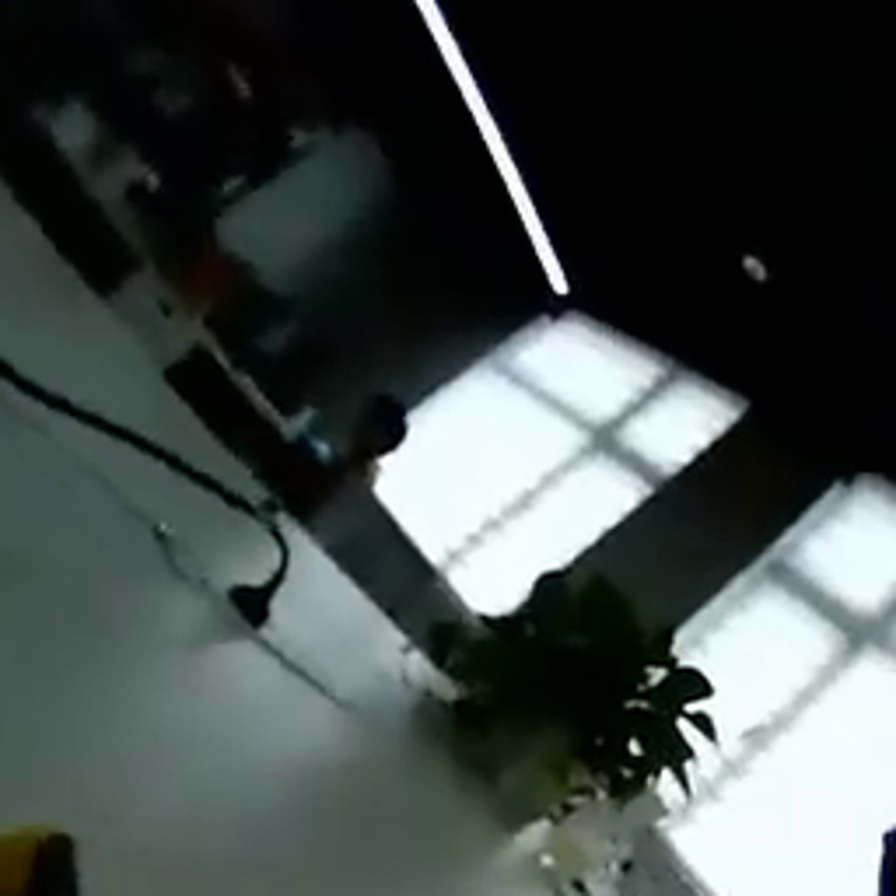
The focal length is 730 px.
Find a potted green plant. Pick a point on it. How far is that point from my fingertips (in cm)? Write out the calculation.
Where the fingertips would meet: pixel (469, 798), depth ~ 12.4 cm
Potted green plant: pixel (568, 677), depth ~ 107.1 cm
Ahead = object depth - fingertip depth = 107.1 - 12.4 = 94.7 cm
Right of the fingertips ~ 12.9 cm
Down from the fingertips ~ 19.0 cm
Total distance = sqrt(ahead**2 + right**2 + down**2) = sqrt(94.7**2 + 12.9**2 + 19.0**2) = 97.4 cm
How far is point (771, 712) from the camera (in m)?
2.56
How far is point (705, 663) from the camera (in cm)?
281.4
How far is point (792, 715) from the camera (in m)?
2.51
